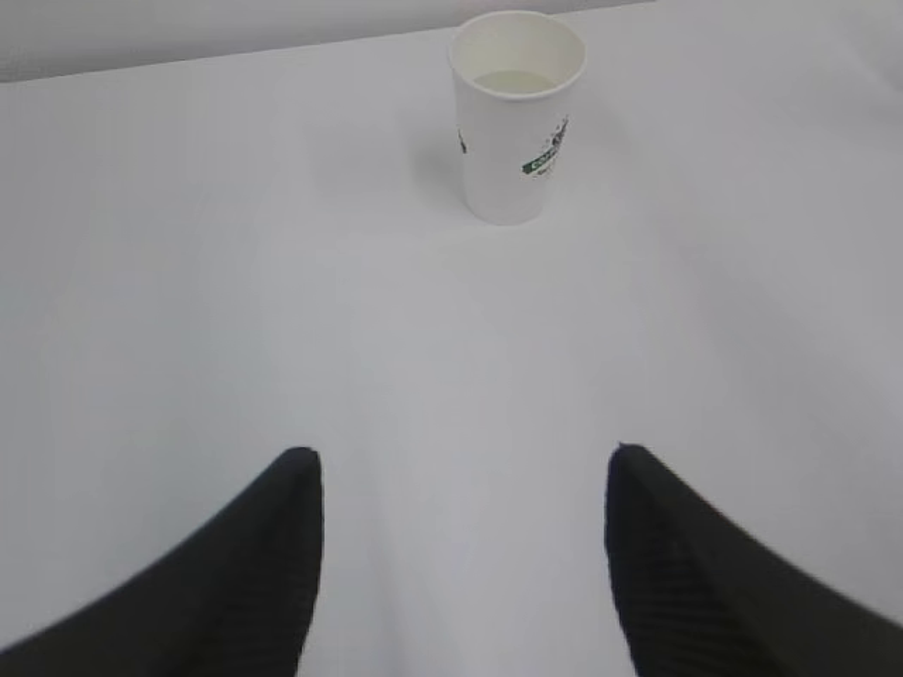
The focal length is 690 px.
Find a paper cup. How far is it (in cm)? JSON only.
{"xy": [518, 62], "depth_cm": 45.0}
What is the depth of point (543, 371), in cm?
40.9
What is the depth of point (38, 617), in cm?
32.8
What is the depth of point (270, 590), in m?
0.089
